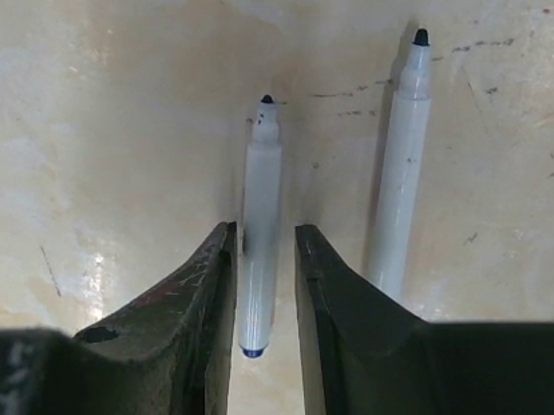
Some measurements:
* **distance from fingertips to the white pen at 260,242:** 0.3 centimetres
